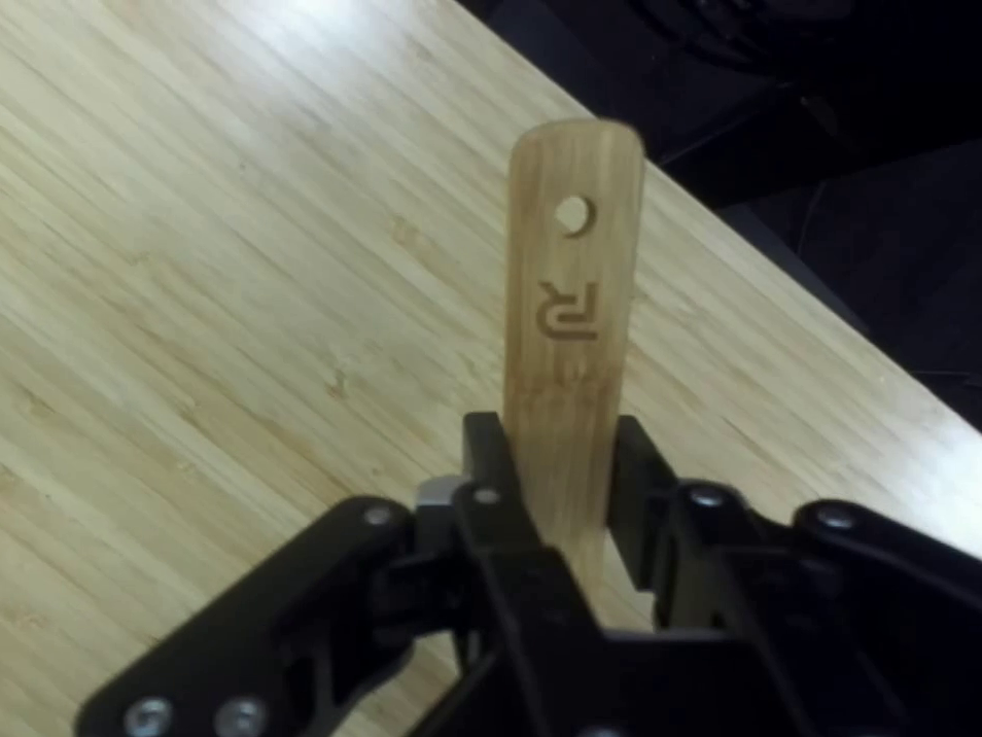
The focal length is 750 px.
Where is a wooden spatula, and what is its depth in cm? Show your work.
Pixel: (580, 161)
Endpoints: (505, 350), (624, 359)
Size in the image = sqrt((624 - 505)^2 + (359 - 350)^2) = 119 px
True size ≈ 2.3 cm
Depth = focal length * true size / size in the image = 750 * 2.3 / 119 = 14.5 cm
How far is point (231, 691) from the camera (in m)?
0.084
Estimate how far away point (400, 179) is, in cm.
22.3
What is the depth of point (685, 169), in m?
0.897
